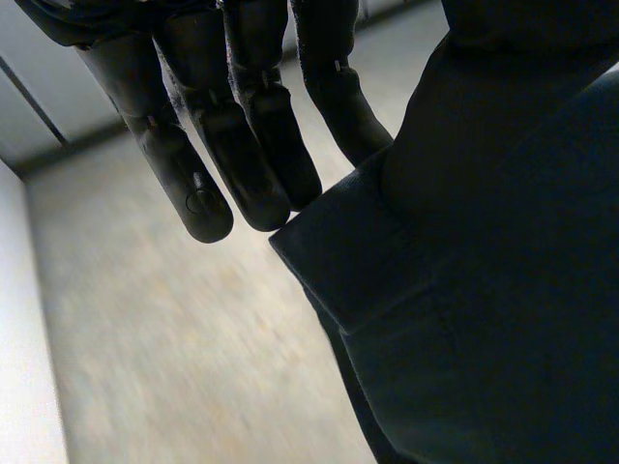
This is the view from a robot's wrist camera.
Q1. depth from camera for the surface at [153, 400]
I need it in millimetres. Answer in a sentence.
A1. The distance between the lens and the surface at [153, 400] is 711mm.

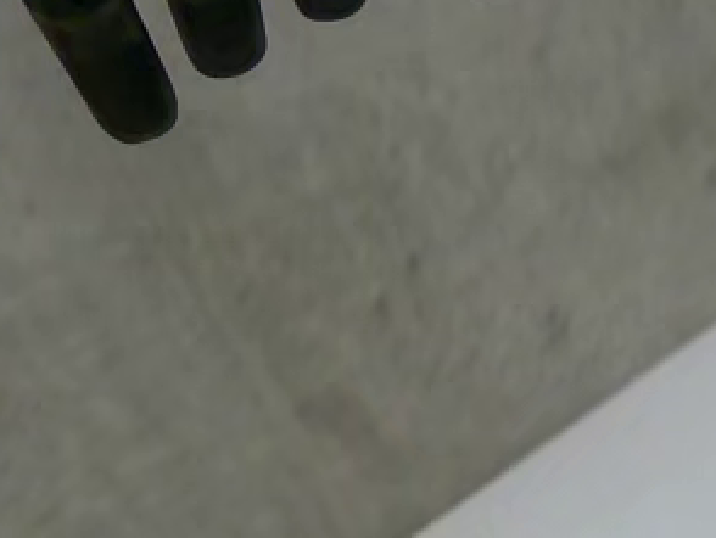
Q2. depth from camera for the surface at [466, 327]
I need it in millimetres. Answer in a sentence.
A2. The distance between the lens and the surface at [466, 327] is 699mm.

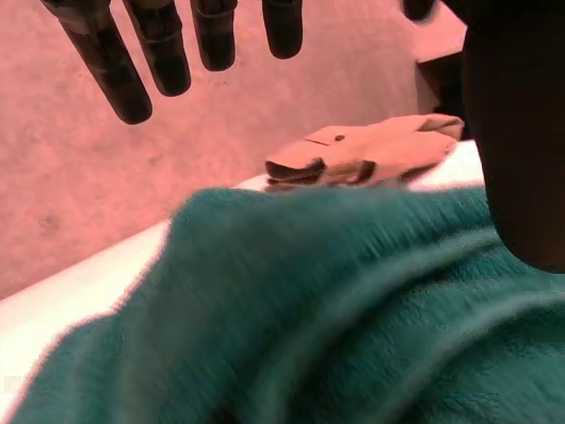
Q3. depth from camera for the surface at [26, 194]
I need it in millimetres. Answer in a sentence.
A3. The distance between the lens and the surface at [26, 194] is 611mm.

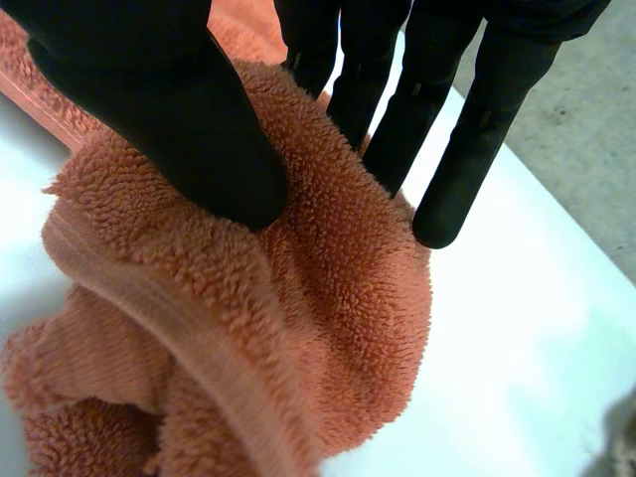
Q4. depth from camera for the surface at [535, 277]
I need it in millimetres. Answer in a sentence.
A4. The distance between the lens and the surface at [535, 277] is 336mm.

